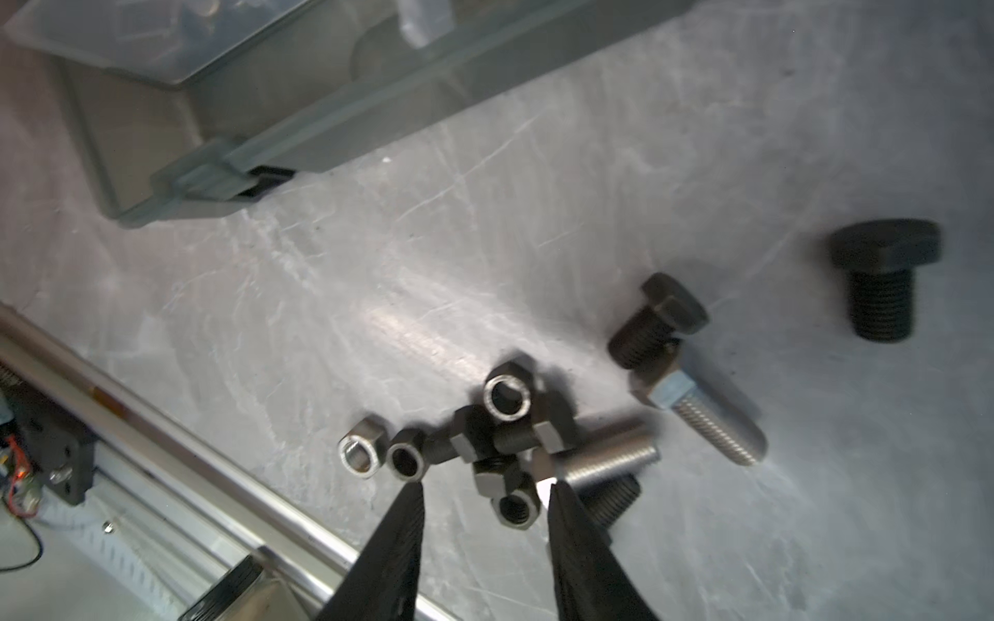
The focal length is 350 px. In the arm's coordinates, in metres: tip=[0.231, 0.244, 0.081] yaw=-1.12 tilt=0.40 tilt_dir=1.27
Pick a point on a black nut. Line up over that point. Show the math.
Black nut: at (516, 507)
Where the gripper would land: (521, 402)
Gap right in the picture ≈ -0.002 m
Gap up in the picture ≈ -0.052 m
Picture right, in the arm's axes = (cos(yaw), sin(yaw)) = (cos(-1.12), sin(-1.12)) = (0.436, -0.900)
Picture up, in the arm's axes = (-sin(yaw), cos(yaw)) = (0.900, 0.436)
Move = gap right × picture right + gap up × picture up = -0.002 × (0.436, -0.900) + (-0.052) × (0.900, 0.436) = (-0.048, -0.021) m
Target = tip + move = (0.231, 0.244) + (-0.048, -0.021) = (0.183, 0.223) m
Length of the move = √((-0.048)² + (-0.021)²) = 0.052 m
Lined up already (within 0.02 m)? 0.052 ≥ 0.02, so no
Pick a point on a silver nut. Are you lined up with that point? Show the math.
Silver nut: at (361, 454)
Where the gripper would land: (521, 402)
Gap right in the picture ≈ -0.084 m
Gap up in the picture ≈ -0.042 m
Picture right, in the arm's axes = (cos(yaw), sin(yaw)) = (cos(-1.12), sin(-1.12)) = (0.436, -0.900)
Picture up, in the arm's axes = (-sin(yaw), cos(yaw)) = (0.900, 0.436)
Move = gap right × picture right + gap up × picture up = -0.084 × (0.436, -0.900) + (-0.042) × (0.900, 0.436) = (-0.074, 0.057) m
Target = tip + move = (0.231, 0.244) + (-0.074, 0.057) = (0.157, 0.301) m
Length of the move = √((-0.074)² + 0.057²) = 0.093 m
Lined up (within 0.02 m)? 0.093 ≥ 0.02, so no
